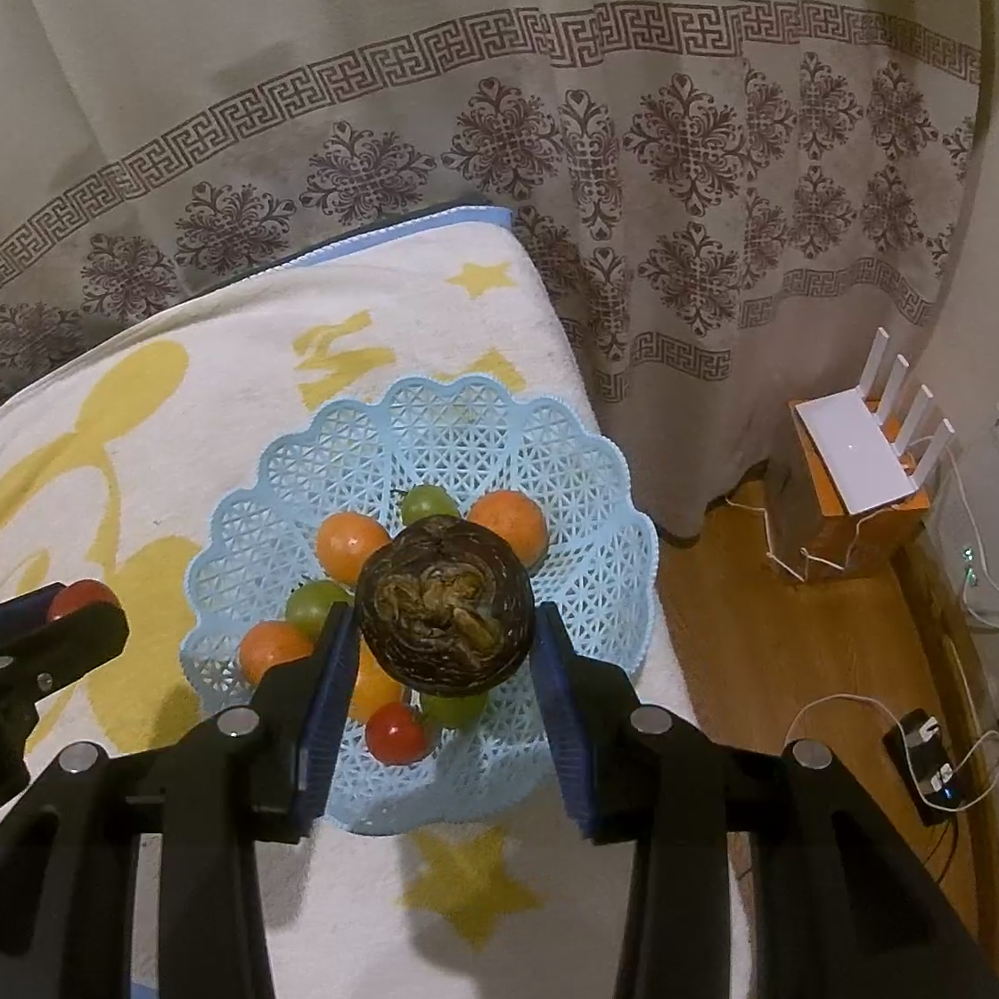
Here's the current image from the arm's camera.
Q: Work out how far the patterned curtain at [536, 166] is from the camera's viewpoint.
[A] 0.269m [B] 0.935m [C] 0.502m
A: C
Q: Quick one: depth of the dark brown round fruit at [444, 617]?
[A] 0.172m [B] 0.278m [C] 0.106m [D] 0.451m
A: C
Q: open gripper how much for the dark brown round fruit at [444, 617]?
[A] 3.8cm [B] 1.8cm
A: A
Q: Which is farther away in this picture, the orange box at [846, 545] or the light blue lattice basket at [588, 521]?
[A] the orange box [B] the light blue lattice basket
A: A
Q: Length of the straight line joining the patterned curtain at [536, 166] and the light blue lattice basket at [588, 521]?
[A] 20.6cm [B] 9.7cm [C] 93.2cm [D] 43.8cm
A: D
